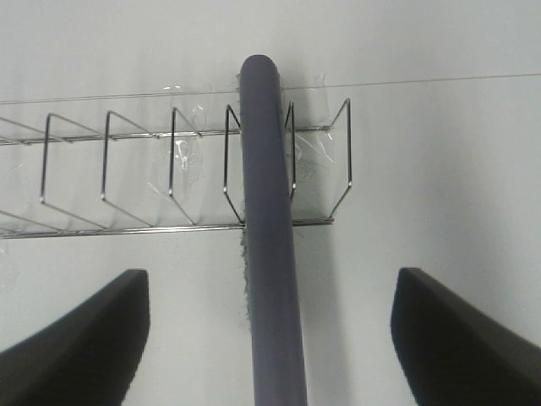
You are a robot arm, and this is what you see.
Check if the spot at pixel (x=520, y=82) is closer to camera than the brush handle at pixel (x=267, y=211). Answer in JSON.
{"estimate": false}
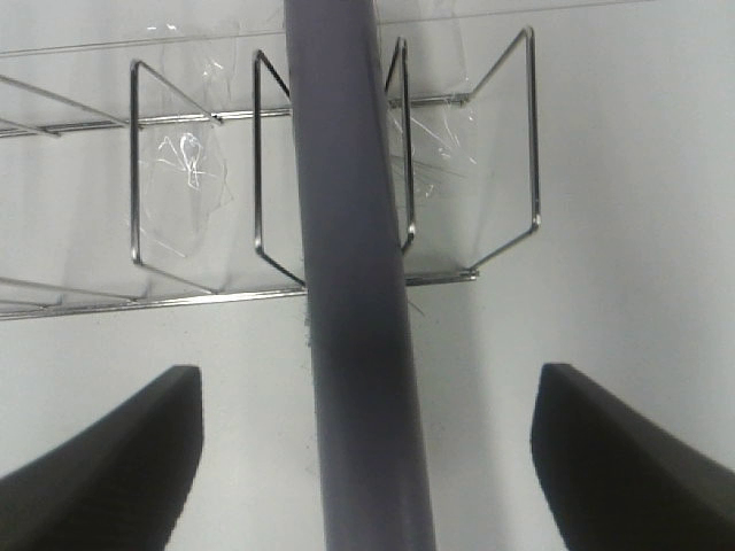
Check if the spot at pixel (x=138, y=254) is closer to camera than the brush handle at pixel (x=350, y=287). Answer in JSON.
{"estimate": false}
